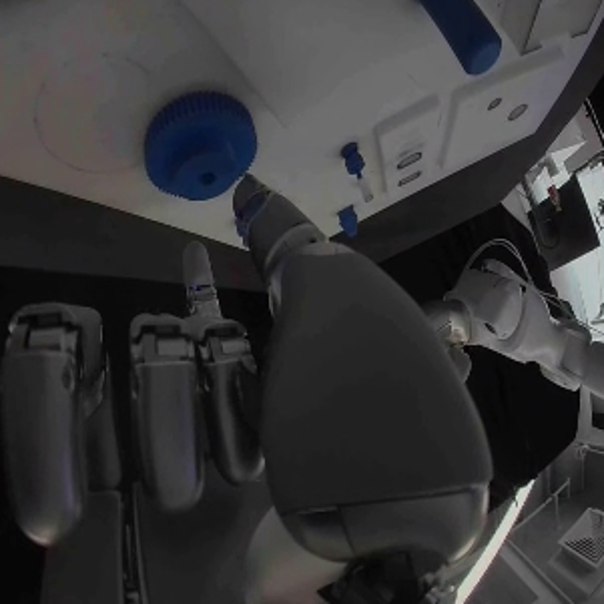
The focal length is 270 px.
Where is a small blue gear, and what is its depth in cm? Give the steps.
Position in the image: (201, 143)
Opposite edges: (200, 93), (200, 199)
Size in the image = 199 - 93 = 106 px
True size ≈ 4.4 cm
Depth = focal length × true size / size in the image = 270 × 4.4 / 106 = 11.2 cm
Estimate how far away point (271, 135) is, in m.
0.151
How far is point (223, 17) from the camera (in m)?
0.071
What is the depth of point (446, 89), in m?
0.144
